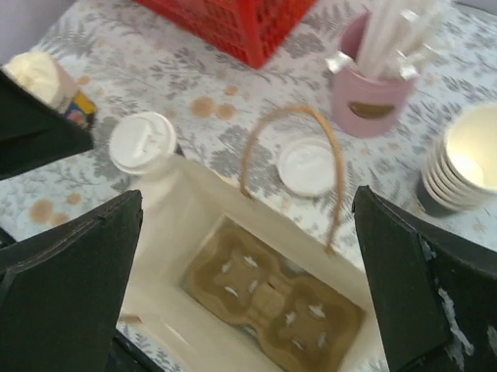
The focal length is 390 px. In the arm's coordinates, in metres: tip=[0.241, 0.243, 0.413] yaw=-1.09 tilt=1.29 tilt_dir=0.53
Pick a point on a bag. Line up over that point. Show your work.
Bag: pixel (225, 269)
Spot straight below the gripper: (296, 279)
Offset right in the image ≈ -0.090 m
Offset up in the image ≈ 0.013 m
Image right, in the arm's axes = (cos(yaw), sin(yaw)) = (cos(-1.09), sin(-1.09)) = (0.462, -0.887)
Image up, in the arm's axes = (-sin(yaw), cos(yaw)) = (0.887, 0.462)
Move = offset right × image right + offset up × image up = -0.090 × (0.462, -0.887) + 0.013 × (0.887, 0.462) = (-0.030, 0.086) m
Goal = tip + move = (0.241, 0.243) + (-0.030, 0.086) = (0.211, 0.329) m
Length of the move = √((-0.030)² + 0.086²) = 0.091 m
Lined up already (within 0.02 m)? 0.091 ≥ 0.02, so no
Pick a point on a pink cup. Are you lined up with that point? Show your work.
Pink cup: pixel (367, 106)
Spot straight below the gripper: (296, 279)
Offset right in the image ≈ 0.100 m
Offset up in the image ≈ 0.200 m
Image right, in the arm's axes = (cos(yaw), sin(yaw)) = (cos(-1.09), sin(-1.09)) = (0.462, -0.887)
Image up, in the arm's axes = (-sin(yaw), cos(yaw)) = (0.887, 0.462)
Move = offset right × image right + offset up × image up = 0.100 × (0.462, -0.887) + 0.200 × (0.887, 0.462) = (0.224, 0.004) m
Goal = tip + move = (0.241, 0.243) + (0.224, 0.004) = (0.465, 0.247) m
Length of the move = √(0.224² + 0.004²) = 0.224 m
Lined up (within 0.02 m)? 0.224 ≥ 0.02, so no
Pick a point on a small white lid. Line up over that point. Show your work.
Small white lid: pixel (306, 166)
Spot straight below the gripper: (296, 279)
Offset right in the image ≈ 0.019 m
Offset up in the image ≈ 0.157 m
Image right, in the arm's axes = (cos(yaw), sin(yaw)) = (cos(-1.09), sin(-1.09)) = (0.462, -0.887)
Image up, in the arm's axes = (-sin(yaw), cos(yaw)) = (0.887, 0.462)
Move = offset right × image right + offset up × image up = 0.019 × (0.462, -0.887) + 0.157 × (0.887, 0.462) = (0.148, 0.056) m
Goal = tip + move = (0.241, 0.243) + (0.148, 0.056) = (0.389, 0.299) m
Length of the move = √(0.148² + 0.056²) = 0.158 m
Lined up already (within 0.02 m)? 0.158 ≥ 0.02, so no
